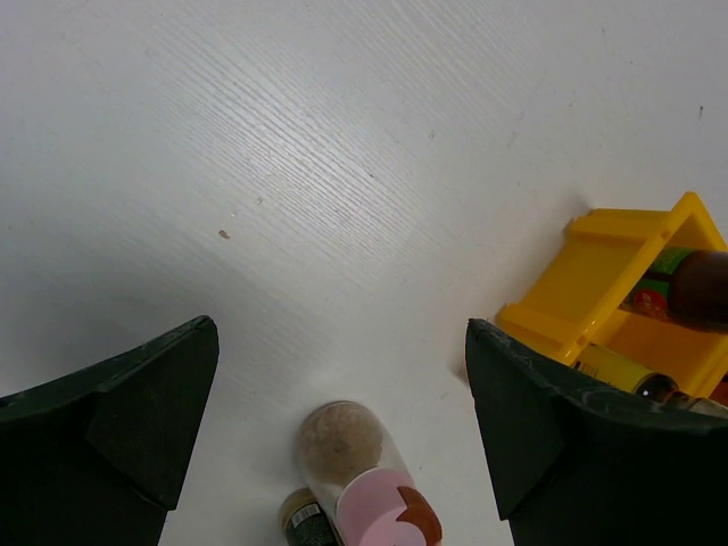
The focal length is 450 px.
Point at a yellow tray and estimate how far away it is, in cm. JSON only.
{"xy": [570, 312], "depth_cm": 29.2}
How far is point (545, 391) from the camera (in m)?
0.085
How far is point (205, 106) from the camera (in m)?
0.255
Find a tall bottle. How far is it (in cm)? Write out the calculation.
Pixel: (680, 290)
Endpoints: (674, 321), (681, 248)
Size in the image = √((681 − 674)² + (321 − 248)²) = 73 px
True size ≈ 4.7 cm
Distance = focal length × true size ÷ size in the image = 450 × 4.7 ÷ 73 = 29.0 cm
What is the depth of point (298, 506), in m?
0.301
